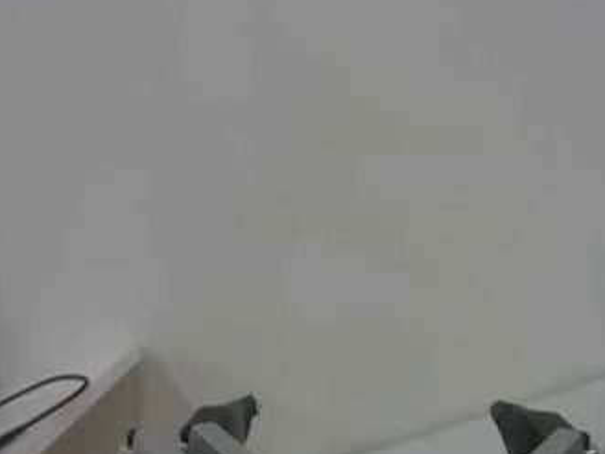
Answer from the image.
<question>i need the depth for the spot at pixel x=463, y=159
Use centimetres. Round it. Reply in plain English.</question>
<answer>From where the picture was taken, the spot at pixel x=463, y=159 is about 62 centimetres away.</answer>
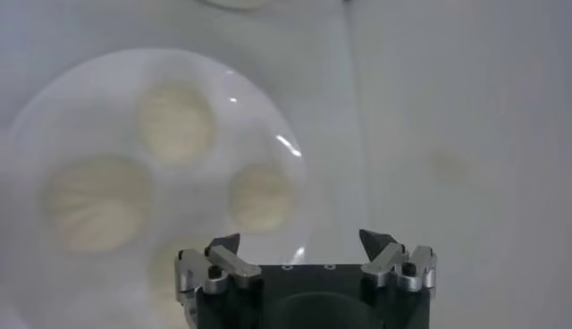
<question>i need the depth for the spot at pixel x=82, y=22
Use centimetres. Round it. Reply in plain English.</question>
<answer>From where the picture was taken, the spot at pixel x=82, y=22 is about 28 centimetres away.</answer>
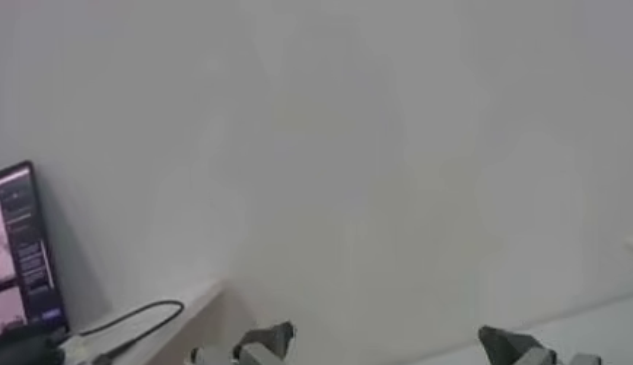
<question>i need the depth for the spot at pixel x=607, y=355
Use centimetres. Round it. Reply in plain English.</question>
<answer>From where the picture was taken, the spot at pixel x=607, y=355 is about 49 centimetres away.</answer>
